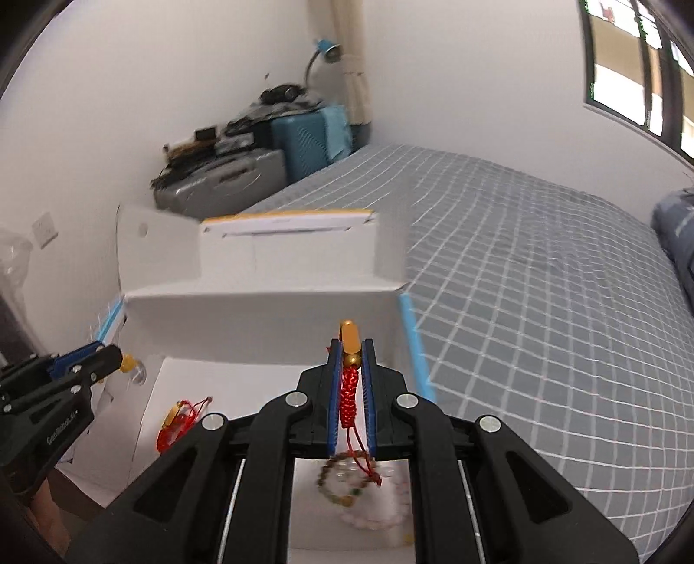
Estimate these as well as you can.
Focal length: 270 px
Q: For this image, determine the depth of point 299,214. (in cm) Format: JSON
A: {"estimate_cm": 46.0}
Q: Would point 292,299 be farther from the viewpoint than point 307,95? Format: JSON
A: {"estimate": false}
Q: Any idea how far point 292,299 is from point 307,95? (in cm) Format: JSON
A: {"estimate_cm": 100.4}
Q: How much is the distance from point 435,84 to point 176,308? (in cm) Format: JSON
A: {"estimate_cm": 118.1}
